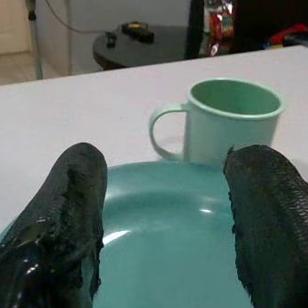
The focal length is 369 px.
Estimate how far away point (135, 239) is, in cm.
26.3
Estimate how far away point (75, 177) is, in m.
0.08
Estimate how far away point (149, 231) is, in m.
0.27
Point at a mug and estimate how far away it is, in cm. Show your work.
Pixel: (226, 118)
Edges: (154, 113), (275, 128)
Size in the image = √((275 - 154)² + (128 - 113)²) = 122 px
Physical size ≈ 10.0 cm
Distance = focal length × physical size / size in the image = 369 × 10.0 / 122 = 30.2 cm
